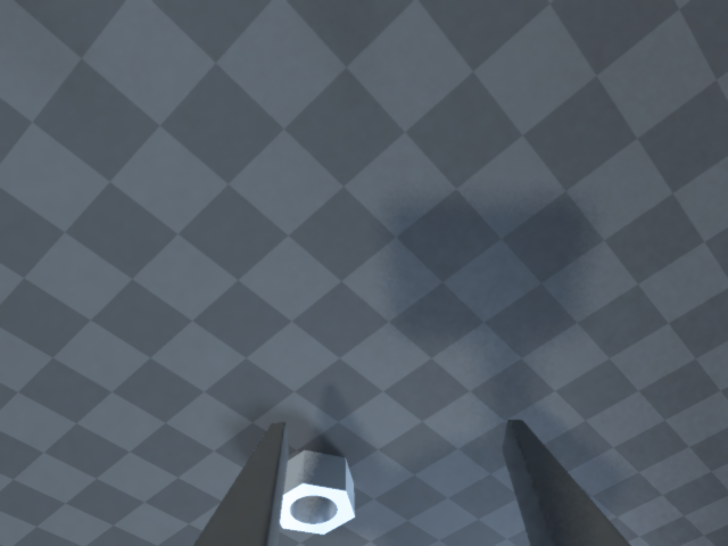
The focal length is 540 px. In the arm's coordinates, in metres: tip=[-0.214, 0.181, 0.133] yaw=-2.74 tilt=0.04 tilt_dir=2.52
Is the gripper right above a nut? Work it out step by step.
Nut: at (319, 481)
Spot straight below the gripper: (384, 332)
Offset right in the image ≈ -0.021 m
Offset up in the image ≈ -0.053 m
Image right, in the arm's axes = (cos(yaw), sin(yaw)) = (cos(-2.74), sin(-2.74)) = (-0.920, -0.391)
Image up, in the arm's axes = (-sin(yaw), cos(yaw)) = (0.391, -0.920)
Move = offset right * image right + offset up * image up = -0.021 * (-0.920, -0.391) + (-0.053) * (0.391, -0.920) = (-0.001, 0.057) m
Target = tip + move = (-0.214, 0.181) + (-0.001, 0.057) = (-0.215, 0.238) m
Distance to move = sqrt((-0.001)^2 + 0.057^2) = 0.057 m
Lined up (within 0.02 m)? 0.057 >= 0.02, so no
